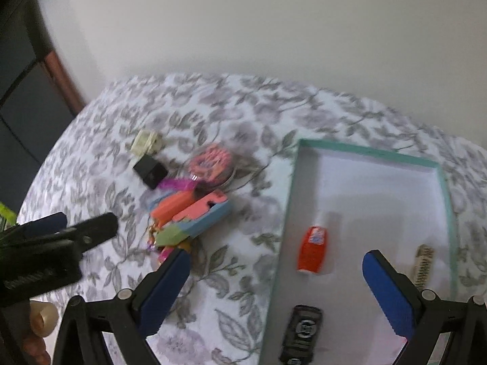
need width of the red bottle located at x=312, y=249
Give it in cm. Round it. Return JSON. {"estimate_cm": 3}
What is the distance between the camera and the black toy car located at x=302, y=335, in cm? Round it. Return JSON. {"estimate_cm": 16}
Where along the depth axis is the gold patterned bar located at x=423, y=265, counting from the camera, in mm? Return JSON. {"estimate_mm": 192}
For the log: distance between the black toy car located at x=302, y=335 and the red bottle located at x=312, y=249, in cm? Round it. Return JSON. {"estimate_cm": 9}
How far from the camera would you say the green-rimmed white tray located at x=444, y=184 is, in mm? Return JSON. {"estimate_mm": 233}
